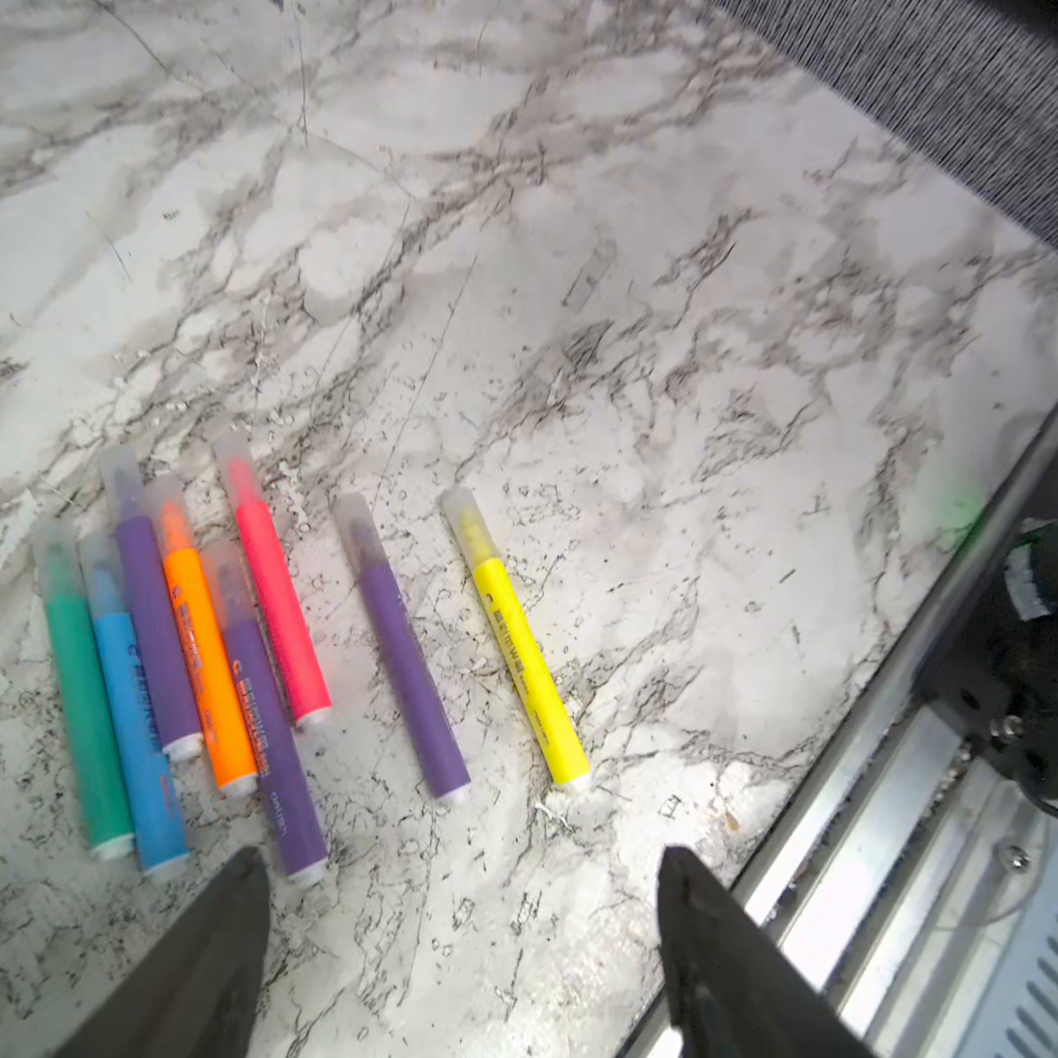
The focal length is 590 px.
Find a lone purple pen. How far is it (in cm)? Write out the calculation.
Pixel: (406, 669)
Edge pixels: (342, 493), (454, 797)
Span in pixels = √((454 − 342)² + (797 − 493)²) = 324 px
Physical span ≈ 13.4 cm
Distance = focal length × physical span / span in pixels = 590 × 13.4 / 324 = 24.4 cm
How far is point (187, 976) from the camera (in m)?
0.067
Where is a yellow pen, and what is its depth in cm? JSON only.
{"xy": [521, 650], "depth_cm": 25.5}
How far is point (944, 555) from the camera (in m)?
0.309
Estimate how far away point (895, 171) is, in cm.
42.0
